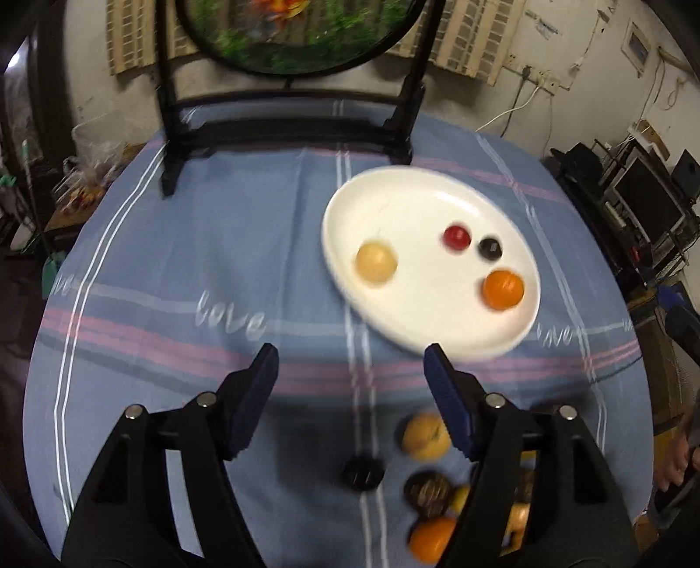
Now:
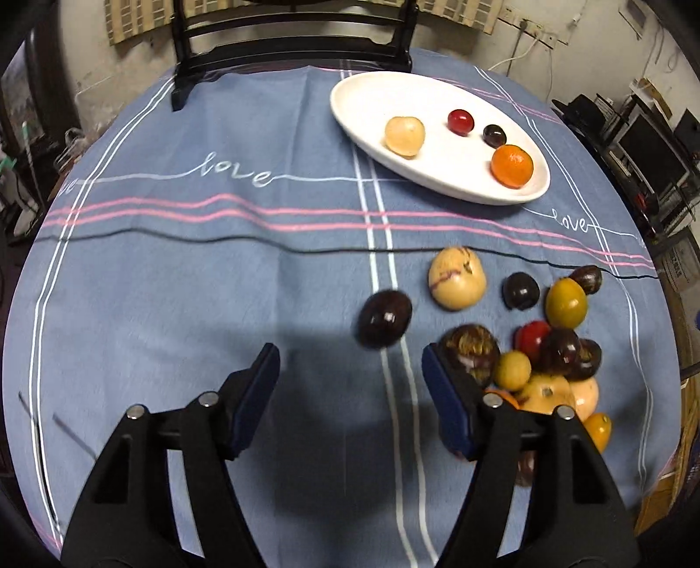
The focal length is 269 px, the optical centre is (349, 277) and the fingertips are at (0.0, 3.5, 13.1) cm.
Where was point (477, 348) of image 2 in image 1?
[435, 493]
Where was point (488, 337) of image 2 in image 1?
[445, 483]
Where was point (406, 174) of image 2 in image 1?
[393, 339]
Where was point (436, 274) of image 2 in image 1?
[407, 442]
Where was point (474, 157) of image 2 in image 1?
[466, 282]
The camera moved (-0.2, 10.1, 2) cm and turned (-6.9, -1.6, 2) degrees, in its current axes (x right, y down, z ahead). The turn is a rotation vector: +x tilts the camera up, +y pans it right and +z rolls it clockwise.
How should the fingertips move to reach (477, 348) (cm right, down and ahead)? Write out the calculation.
Same point in image 1: (435, 493)
Lens distortion: too large to triangulate
Depth by eye ≈ 14.1 cm
Right of the camera ≈ 7.5 cm
Down from the camera ≈ 4.2 cm
Offset = (right, down, depth) - fingertips = (7.5, 4.2, 14.1) - (0.0, 3.5, 13.1) = (7.5, 0.7, 1.0) cm
Would the fingertips close on that exact spot? no
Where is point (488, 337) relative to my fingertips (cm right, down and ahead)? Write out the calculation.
Same point in image 1: (445, 483)
Lens distortion: too large to triangulate
Depth by eye ≈ 14.6 cm
Right of the camera ≈ 8.4 cm
Down from the camera ≈ 3.7 cm
Offset = (right, down, depth) - fingertips = (8.4, 3.7, 14.6) - (0.0, 3.5, 13.1) = (8.4, 0.2, 1.5) cm
Would the fingertips close on that exact spot? no
